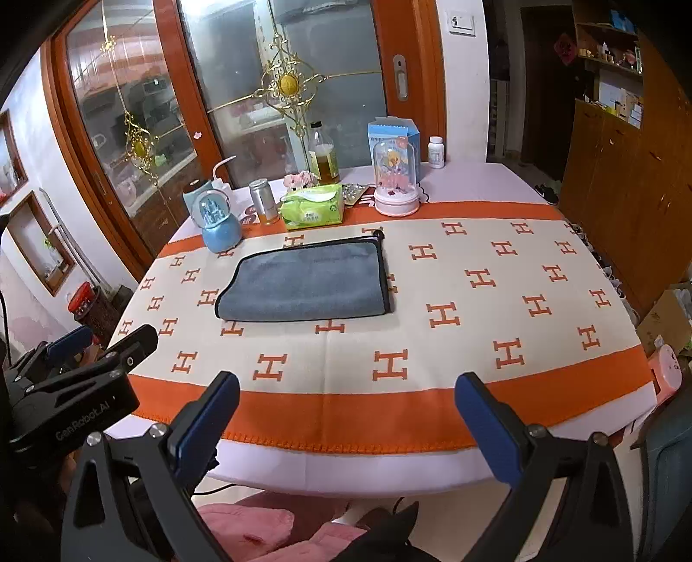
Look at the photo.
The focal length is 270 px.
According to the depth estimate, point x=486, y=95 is fifty-nine centimetres from the camera.
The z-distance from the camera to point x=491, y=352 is thirty-three centimetres.
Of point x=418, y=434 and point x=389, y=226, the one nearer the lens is point x=418, y=434.
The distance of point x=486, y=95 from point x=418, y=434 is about ninety-six centimetres.
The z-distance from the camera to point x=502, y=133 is two hundred thirty-nine centimetres.
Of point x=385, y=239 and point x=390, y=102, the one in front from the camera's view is point x=385, y=239.
